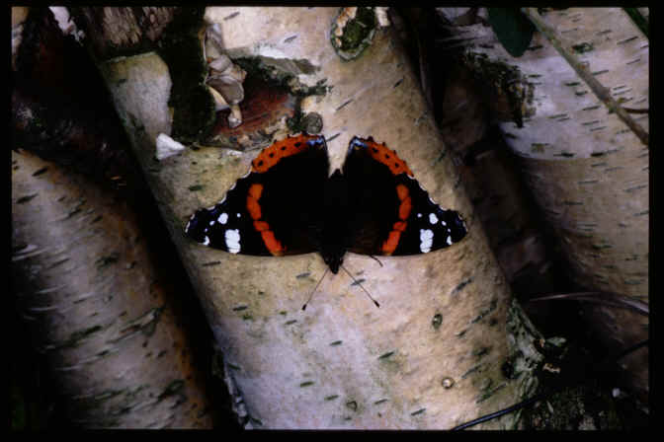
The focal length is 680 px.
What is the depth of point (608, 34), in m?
0.156
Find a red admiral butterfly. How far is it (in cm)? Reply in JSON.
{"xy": [327, 205], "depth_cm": 17.1}
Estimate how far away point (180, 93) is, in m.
0.143
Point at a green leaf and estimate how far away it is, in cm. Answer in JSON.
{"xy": [512, 30], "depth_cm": 15.4}
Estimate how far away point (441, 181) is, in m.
0.161
